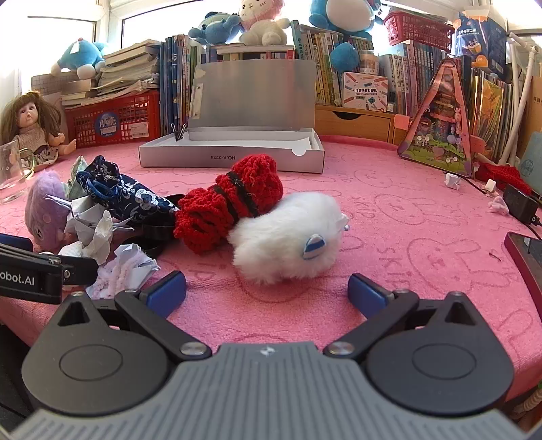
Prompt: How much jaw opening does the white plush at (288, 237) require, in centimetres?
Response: 5.2 centimetres.

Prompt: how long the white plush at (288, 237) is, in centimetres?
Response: 7.6 centimetres.

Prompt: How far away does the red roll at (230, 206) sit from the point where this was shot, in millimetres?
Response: 174 millimetres.

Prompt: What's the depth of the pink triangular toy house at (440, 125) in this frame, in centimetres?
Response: 42.1 centimetres.

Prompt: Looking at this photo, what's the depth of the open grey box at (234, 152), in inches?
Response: 13.9 inches.

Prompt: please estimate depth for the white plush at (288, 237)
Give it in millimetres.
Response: 144 millimetres.

